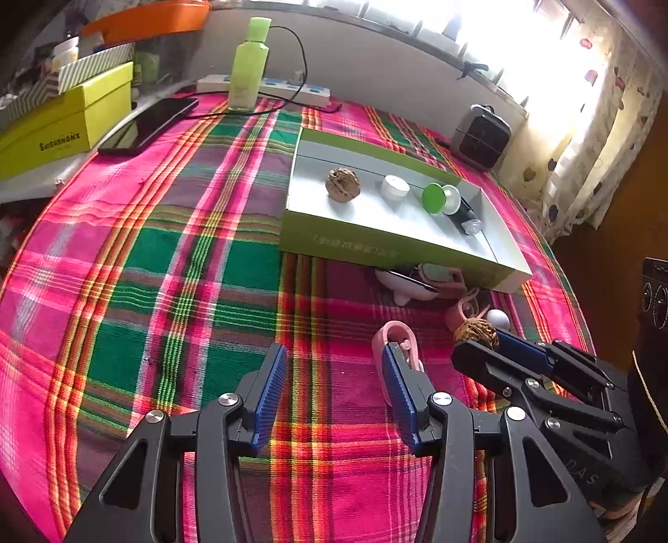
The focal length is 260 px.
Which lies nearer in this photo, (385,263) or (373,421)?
(373,421)

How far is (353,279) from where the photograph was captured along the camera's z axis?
0.585 ft

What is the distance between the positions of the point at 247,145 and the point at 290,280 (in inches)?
7.19

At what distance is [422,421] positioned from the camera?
0.069 meters

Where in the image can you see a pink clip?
[397,338]

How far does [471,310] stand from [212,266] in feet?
0.621

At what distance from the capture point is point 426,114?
55.7 centimetres

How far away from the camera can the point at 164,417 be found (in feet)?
0.203

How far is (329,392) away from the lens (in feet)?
0.424

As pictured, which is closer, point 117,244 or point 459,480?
point 459,480

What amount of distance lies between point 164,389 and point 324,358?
3.54 inches

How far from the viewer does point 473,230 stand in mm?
256

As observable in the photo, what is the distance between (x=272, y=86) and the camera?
1.138ft

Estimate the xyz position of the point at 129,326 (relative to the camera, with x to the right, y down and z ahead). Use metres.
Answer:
(-0.118, 0.024, 0.112)

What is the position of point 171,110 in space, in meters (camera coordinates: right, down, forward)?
(-0.221, -0.238, 0.238)

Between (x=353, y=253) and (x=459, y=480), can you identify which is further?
(x=353, y=253)

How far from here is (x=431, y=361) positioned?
158 millimetres

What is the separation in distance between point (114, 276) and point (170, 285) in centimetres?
4.6
